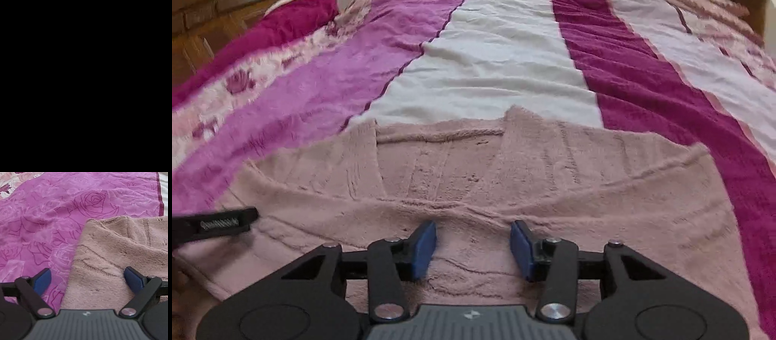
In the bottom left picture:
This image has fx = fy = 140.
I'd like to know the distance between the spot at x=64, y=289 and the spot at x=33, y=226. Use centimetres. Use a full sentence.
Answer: Between the spot at x=64, y=289 and the spot at x=33, y=226, the distance is 12.7cm.
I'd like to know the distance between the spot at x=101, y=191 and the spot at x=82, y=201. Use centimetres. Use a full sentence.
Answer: Between the spot at x=101, y=191 and the spot at x=82, y=201, the distance is 5.1cm.
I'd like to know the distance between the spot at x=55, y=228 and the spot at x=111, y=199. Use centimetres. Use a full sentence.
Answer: Between the spot at x=55, y=228 and the spot at x=111, y=199, the distance is 12.6cm.
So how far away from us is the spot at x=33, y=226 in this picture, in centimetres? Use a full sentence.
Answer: From where the picture was taken, the spot at x=33, y=226 is about 22.1cm away.
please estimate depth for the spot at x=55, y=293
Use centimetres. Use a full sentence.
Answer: In this image, the depth of the spot at x=55, y=293 is roughly 14.2cm.
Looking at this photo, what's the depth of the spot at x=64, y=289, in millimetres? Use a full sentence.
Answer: Measured from the camera, the spot at x=64, y=289 is 146mm away.
